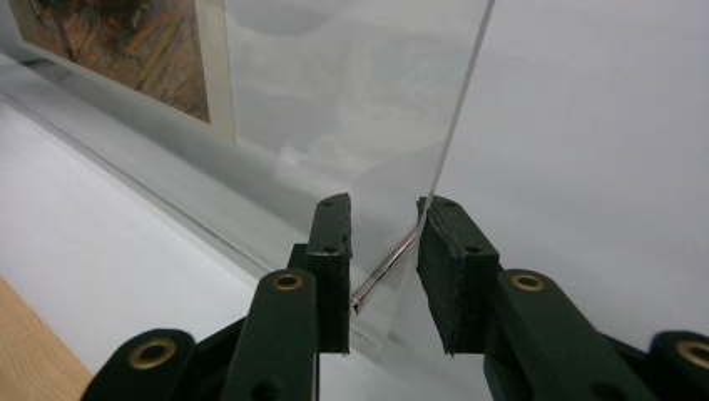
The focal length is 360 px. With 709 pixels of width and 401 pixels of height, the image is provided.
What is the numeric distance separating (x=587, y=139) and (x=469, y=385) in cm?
14.1

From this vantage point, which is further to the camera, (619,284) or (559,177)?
(559,177)

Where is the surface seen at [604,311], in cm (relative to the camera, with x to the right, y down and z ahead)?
(9.6, 4.3, 13.9)

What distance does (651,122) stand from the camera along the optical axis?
0.192 meters

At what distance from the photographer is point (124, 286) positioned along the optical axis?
6.58 inches

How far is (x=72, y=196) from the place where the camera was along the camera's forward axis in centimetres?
20.4

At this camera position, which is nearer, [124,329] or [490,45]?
[124,329]

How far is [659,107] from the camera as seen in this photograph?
0.647 feet

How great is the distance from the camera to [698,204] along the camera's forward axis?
16.1 centimetres

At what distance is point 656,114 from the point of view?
19.4 cm

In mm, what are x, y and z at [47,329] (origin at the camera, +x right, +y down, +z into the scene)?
(-135, 58, 160)

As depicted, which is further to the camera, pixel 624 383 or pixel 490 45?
pixel 490 45

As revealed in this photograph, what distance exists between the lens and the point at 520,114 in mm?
205

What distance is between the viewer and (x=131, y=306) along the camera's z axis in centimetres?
16.1

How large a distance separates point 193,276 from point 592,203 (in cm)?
18.7

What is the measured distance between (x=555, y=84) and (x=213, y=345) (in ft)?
0.762

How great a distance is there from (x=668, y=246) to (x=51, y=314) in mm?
271

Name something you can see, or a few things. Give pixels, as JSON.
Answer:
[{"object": "panel", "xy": [360, 101]}]
